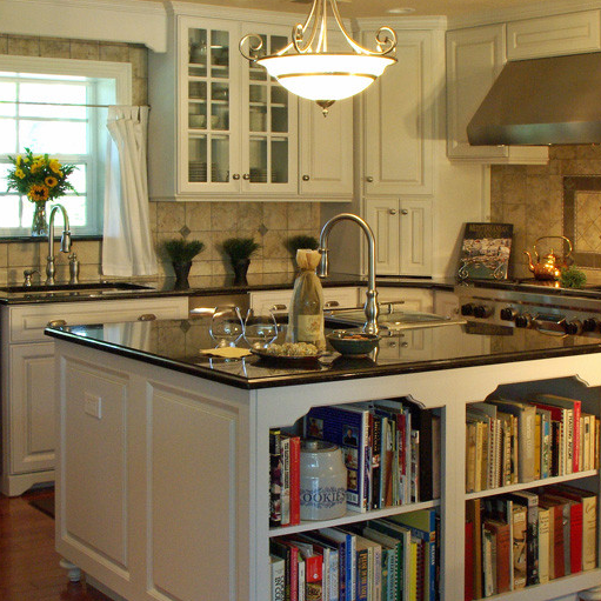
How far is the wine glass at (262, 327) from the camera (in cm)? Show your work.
Edges: (253, 308), (253, 351)
Actual size: about 14.5 cm
Size in the image = 351 - 308 = 43 px
Focal length: about 1100 px
Distance = focal length * actual size / size in the image = 1100 * 14.5 / 43 = 370.9 cm
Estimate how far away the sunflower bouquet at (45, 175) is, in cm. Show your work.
Edges: (8, 171), (74, 171)
Actual size: about 33.8 cm
Size in the image = 74 - 8 = 66 px
Distance = focal length * actual size / size in the image = 1100 * 33.8 / 66 = 563.3 cm
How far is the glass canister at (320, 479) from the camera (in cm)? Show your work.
Edges: (322, 440), (322, 520)
Actual size: about 22.4 cm
Size in the image = 520 - 440 = 80 px
Distance = focal length * actual size / size in the image = 1100 * 22.4 / 80 = 308.0 cm
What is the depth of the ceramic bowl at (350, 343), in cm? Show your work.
Edges: (326, 340), (379, 339)
Actual size: about 16.0 cm
Size in the image = sqrt((379 - 326)^2 + (340 - 339)^2) = 53 px
Distance = focal length * actual size / size in the image = 1100 * 16.0 / 53 = 332.1 cm
